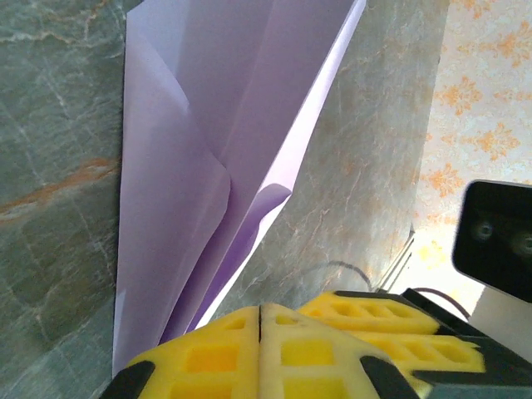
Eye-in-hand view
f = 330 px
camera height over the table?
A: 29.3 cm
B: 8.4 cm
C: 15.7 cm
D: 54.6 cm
B
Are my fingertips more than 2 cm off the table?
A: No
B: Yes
B
